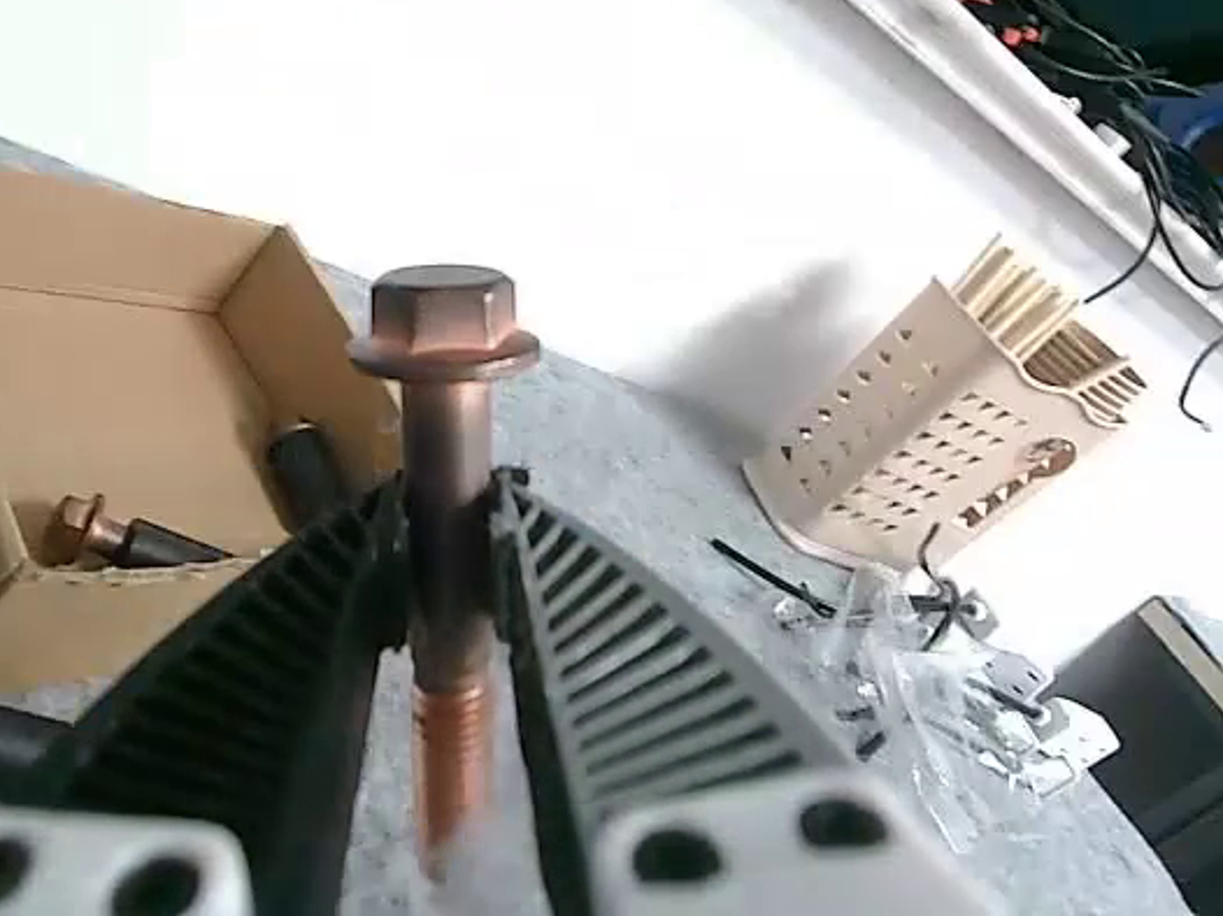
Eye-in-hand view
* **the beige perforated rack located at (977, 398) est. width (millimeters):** 130
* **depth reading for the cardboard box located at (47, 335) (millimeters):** 347
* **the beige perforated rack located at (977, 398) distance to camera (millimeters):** 539
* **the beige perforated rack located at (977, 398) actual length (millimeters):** 195
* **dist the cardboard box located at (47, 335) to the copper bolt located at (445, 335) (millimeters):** 266
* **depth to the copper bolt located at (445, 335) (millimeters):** 121
